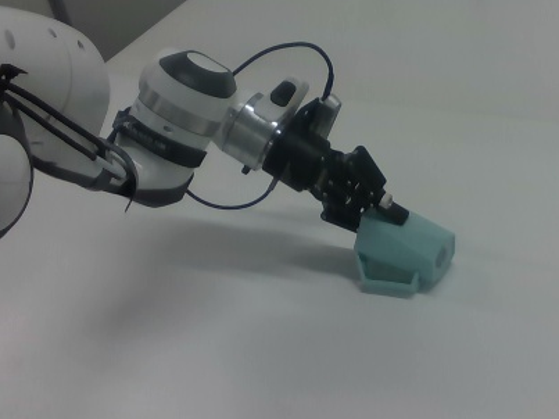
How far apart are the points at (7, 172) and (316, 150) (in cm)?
48.0
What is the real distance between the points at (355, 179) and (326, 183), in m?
0.036
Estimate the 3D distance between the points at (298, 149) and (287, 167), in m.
0.025
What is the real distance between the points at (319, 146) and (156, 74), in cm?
21.0
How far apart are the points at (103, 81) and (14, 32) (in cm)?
10.4
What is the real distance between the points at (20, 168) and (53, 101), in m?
0.123
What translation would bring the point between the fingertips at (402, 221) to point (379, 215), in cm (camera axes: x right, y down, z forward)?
-2.9, -0.7, 0.0
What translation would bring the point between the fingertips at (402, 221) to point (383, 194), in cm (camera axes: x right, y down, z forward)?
-2.4, -3.2, -0.8
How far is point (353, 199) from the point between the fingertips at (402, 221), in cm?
6.8
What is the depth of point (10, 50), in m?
0.644
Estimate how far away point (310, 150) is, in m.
1.004
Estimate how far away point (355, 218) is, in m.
1.042
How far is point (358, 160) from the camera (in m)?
0.986
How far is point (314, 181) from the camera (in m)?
1.036
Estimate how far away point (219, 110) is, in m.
0.942
